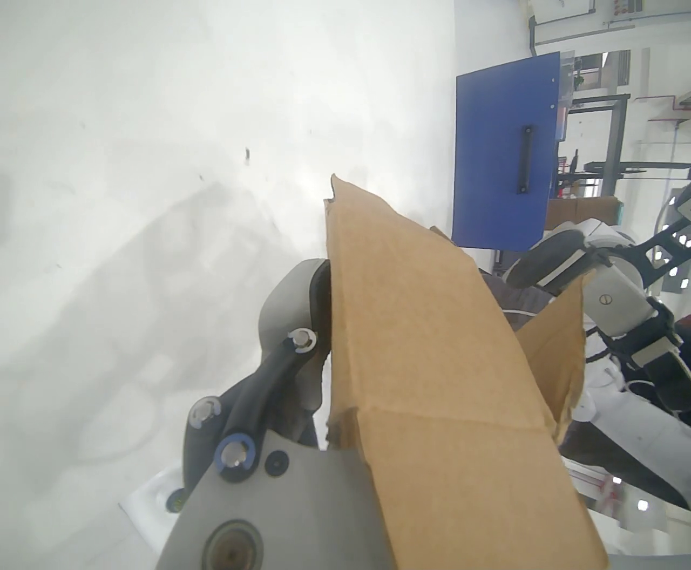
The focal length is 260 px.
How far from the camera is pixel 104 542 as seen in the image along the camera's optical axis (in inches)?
6.23

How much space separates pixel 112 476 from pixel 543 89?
2.756 feet

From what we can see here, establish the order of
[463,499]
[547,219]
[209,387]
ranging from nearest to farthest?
[463,499] < [209,387] < [547,219]

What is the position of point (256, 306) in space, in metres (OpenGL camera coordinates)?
(-0.071, -0.020, -0.231)

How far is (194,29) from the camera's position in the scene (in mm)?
158

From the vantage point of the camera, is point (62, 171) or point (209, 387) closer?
point (62, 171)

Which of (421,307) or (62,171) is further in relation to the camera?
(62,171)

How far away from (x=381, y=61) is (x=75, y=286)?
1.285 ft

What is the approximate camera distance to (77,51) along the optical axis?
117 millimetres

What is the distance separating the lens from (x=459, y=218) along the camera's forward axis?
618 millimetres

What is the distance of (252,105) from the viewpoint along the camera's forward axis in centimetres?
19.9

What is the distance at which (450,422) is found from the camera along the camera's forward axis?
0.060 m

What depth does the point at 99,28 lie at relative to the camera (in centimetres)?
12.1

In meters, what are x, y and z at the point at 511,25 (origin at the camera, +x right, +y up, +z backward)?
(2.447, 3.614, -3.213)

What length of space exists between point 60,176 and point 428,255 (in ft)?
0.610

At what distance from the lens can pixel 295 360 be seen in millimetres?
78

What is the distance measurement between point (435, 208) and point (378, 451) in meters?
0.538

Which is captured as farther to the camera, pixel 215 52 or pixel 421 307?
pixel 215 52

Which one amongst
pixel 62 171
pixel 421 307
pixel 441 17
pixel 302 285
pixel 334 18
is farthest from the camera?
pixel 441 17

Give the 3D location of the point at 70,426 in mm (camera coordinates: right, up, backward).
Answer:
(-158, -84, -141)

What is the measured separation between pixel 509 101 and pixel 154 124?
0.658 metres

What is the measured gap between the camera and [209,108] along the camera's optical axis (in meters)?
0.175

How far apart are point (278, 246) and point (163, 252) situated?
95 millimetres
